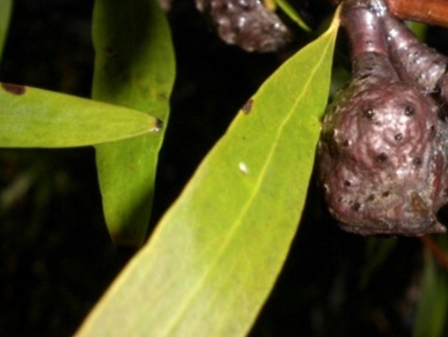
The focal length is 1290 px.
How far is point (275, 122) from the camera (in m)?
0.20
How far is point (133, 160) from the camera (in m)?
0.23
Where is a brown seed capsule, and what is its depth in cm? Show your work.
Position in the image: (383, 143)
Opposite edges: (358, 0), (397, 233)
Apparent size = √((397 − 358)² + (233 − 0)²) = 236 px
Physical size ≈ 3.7 cm
Distance from the camera = focal length × physical size / apparent size = 1290 × 3.7 / 236 = 20.2 cm
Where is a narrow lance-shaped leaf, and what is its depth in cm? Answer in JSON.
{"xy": [129, 81], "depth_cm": 24.6}
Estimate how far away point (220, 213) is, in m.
0.18
